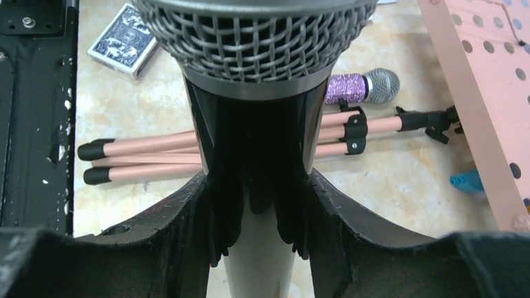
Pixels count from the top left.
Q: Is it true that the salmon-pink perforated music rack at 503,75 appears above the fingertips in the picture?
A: yes
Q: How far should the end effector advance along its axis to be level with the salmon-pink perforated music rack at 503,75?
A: 24.3 centimetres
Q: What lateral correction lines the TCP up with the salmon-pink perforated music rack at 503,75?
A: right 32.7 centimetres
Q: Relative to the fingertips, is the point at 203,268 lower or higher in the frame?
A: lower
